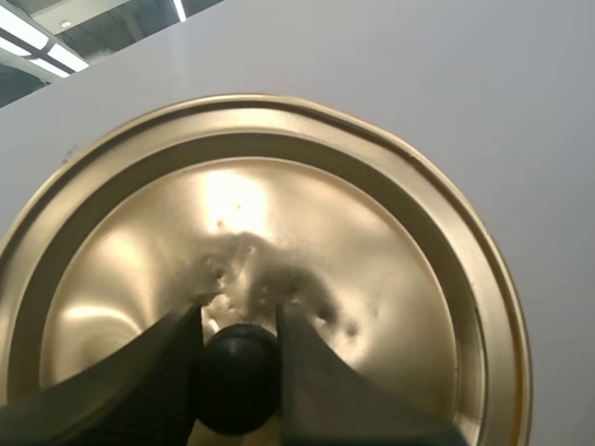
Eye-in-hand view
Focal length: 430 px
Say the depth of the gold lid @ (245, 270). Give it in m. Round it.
0.14
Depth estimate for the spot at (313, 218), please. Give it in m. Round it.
0.14
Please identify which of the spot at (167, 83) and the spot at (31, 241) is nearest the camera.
spot at (31, 241)
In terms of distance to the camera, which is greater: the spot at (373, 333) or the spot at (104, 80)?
spot at (104, 80)
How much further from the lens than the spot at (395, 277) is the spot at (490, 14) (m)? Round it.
0.22
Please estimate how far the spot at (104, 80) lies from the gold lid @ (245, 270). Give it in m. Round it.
0.31
